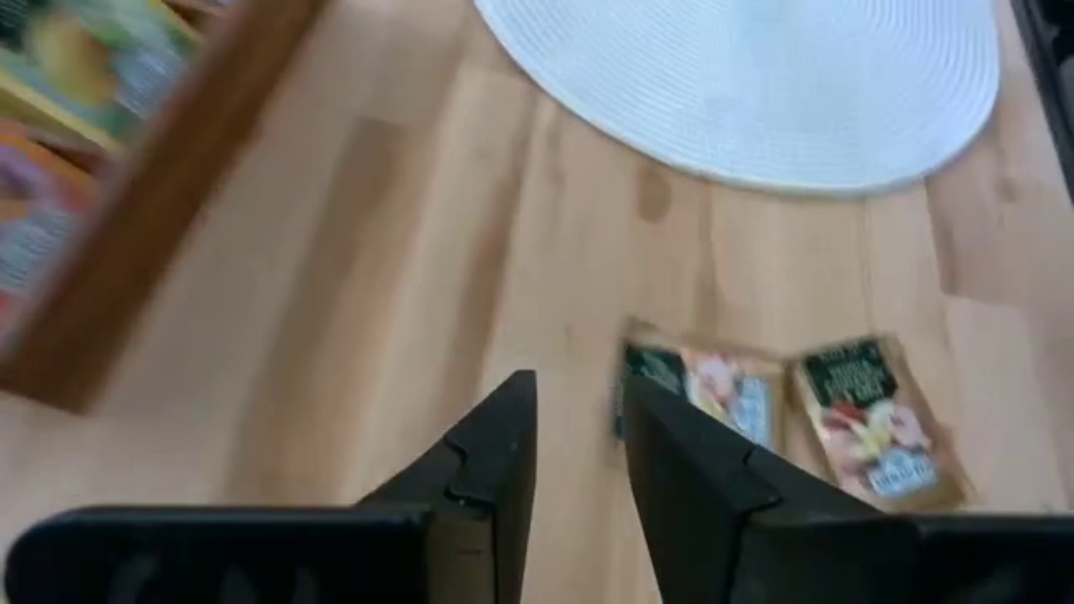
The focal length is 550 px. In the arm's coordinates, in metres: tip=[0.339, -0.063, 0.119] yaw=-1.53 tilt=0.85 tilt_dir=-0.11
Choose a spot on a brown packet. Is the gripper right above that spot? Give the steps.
Brown packet: pixel (893, 462)
Going straight down, the gripper lands at: (520, 494)
Error right in the image ~ 0.157 m
Error up in the image ~ 0.015 m
Image right, in the arm's axes = (cos(yaw), sin(yaw)) = (cos(-1.53), sin(-1.53)) = (0.041, -0.999)
Image up, in the arm's axes = (-sin(yaw), cos(yaw)) = (0.999, 0.041)
Move = error right * image right + error up * image up = 0.157 * (0.041, -0.999) + 0.015 * (0.999, 0.041) = (0.021, -0.156) m
New position = tip + move = (0.339, -0.063) + (0.021, -0.156) = (0.360, -0.219) m
Length of the move = sqrt(0.021**2 + (-0.156)**2) = 0.157 m
Lined up (within 0.02 m)? 0.157 >= 0.02, so no
